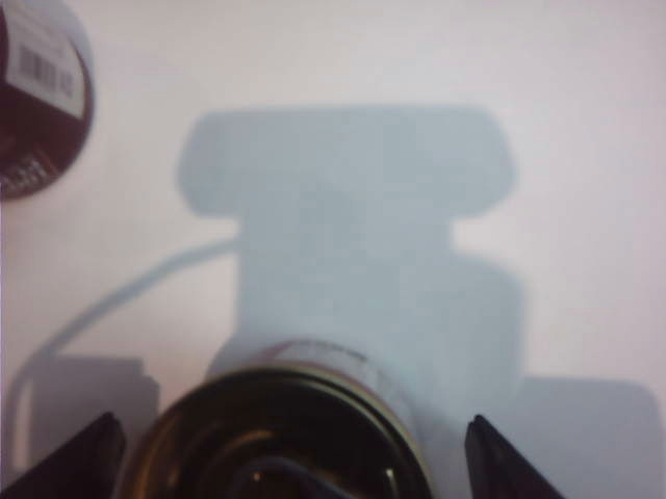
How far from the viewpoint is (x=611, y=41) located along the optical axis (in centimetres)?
11.5

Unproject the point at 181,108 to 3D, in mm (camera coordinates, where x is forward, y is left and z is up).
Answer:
(124, 41, 37)

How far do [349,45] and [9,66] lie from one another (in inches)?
2.96

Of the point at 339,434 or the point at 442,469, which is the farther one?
the point at 442,469

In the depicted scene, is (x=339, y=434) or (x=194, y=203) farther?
(x=194, y=203)

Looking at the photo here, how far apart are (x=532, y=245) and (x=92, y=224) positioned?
0.112m

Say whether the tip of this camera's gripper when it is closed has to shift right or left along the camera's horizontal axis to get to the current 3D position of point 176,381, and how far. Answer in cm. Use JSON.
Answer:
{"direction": "left", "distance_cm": 3.2}

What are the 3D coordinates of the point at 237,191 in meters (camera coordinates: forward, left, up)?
(0.121, 0.026, 0.014)

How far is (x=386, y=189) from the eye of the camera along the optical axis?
11.8cm

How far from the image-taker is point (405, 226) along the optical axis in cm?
11.7

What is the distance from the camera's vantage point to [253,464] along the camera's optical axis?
8.3cm

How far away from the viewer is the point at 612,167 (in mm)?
113

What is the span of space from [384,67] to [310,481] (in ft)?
0.314

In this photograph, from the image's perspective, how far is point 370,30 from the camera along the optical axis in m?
0.121

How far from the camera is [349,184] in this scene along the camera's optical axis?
119mm

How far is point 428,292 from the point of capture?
4.55 inches

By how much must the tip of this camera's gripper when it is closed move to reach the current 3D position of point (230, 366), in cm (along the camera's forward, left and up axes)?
(2.3, 1.8, 0.7)

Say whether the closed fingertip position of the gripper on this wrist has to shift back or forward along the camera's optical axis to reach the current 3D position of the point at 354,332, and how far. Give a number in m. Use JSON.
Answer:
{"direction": "forward", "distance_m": 0.021}

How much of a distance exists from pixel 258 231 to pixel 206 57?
0.048m

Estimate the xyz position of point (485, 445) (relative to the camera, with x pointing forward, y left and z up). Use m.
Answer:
(0.087, -0.027, -0.036)

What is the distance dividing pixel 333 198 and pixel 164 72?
2.21 inches

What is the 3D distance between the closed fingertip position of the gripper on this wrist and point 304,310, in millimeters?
31

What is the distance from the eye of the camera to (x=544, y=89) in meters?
0.116

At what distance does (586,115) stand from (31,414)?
159mm
